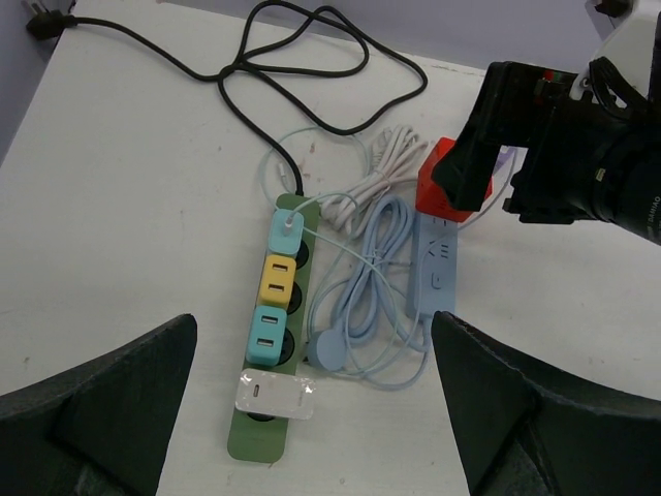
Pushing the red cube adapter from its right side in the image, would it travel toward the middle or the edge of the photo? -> The middle.
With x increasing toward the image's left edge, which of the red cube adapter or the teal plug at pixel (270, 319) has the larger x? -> The teal plug.
